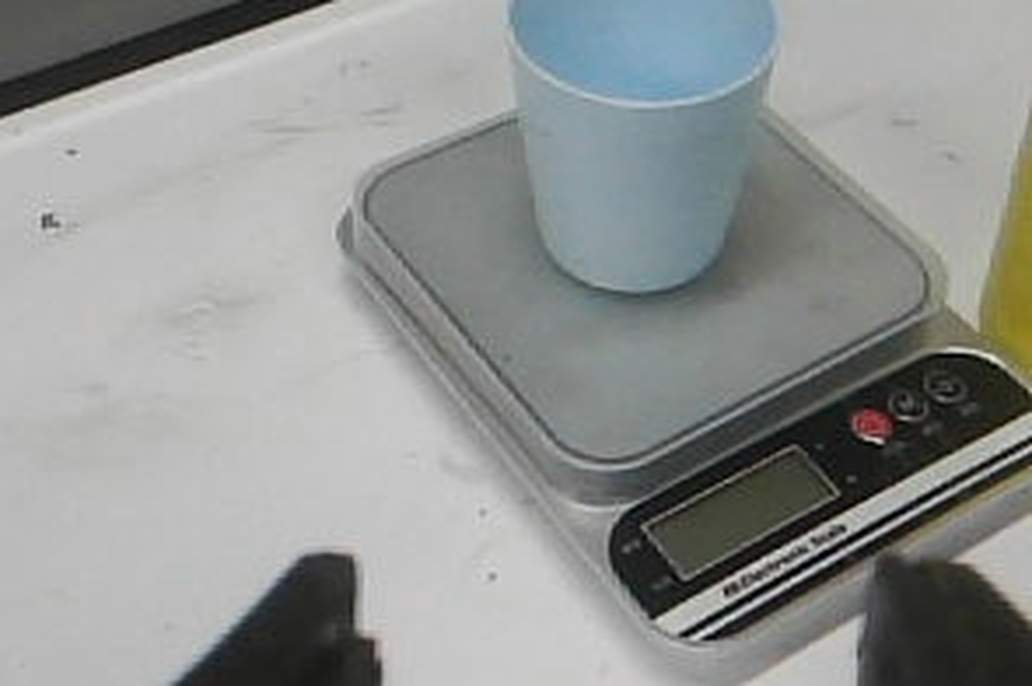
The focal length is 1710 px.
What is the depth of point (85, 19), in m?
0.61
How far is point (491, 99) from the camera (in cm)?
63.0
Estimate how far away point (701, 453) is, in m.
0.47
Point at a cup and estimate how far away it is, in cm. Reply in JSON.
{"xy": [645, 43], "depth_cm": 50.2}
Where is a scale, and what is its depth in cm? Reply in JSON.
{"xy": [774, 421], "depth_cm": 49.0}
